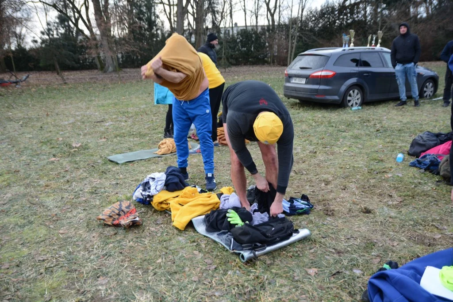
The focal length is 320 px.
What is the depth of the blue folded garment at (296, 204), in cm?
338.1
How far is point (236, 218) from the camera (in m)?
3.002
